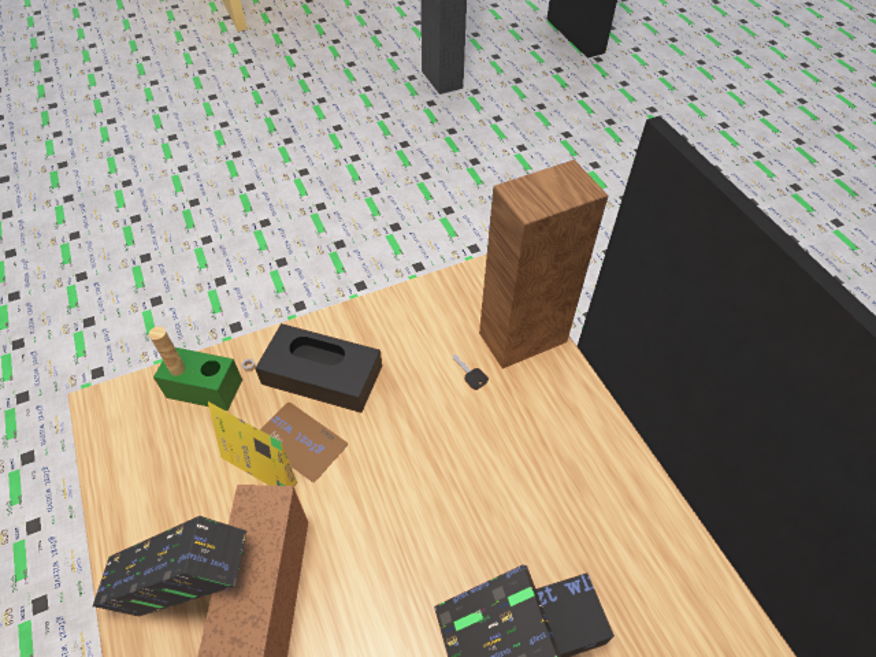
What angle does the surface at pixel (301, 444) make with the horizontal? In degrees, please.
around 0 degrees
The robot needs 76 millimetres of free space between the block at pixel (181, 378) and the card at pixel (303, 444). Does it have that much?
nope
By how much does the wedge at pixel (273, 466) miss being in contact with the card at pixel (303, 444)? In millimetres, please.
around 9 millimetres
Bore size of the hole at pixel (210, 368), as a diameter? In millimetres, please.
around 20 millimetres
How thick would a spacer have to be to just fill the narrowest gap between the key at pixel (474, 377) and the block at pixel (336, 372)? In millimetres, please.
around 80 millimetres
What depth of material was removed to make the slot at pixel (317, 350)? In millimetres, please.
around 17 millimetres
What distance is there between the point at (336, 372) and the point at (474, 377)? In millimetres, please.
around 152 millimetres
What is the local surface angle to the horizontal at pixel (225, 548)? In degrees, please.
around 46 degrees
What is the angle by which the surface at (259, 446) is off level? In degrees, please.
around 79 degrees
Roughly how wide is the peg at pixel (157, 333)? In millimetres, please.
around 16 millimetres
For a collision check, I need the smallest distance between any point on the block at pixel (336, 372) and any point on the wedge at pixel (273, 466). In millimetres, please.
around 76 millimetres
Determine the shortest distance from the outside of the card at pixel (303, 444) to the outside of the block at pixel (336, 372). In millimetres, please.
around 11 millimetres
